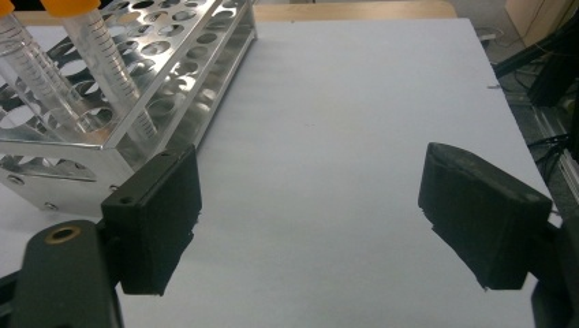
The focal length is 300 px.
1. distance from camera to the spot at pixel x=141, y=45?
Approximately 19.8 cm.
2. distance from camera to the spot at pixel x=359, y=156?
Approximately 21.4 cm.
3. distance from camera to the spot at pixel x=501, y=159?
Approximately 19.9 cm.
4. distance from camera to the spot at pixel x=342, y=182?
Approximately 20.0 cm.
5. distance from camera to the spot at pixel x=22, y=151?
Approximately 15.1 cm.
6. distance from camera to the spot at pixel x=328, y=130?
Approximately 23.5 cm.
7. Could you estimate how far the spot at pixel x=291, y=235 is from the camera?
Approximately 17.8 cm.
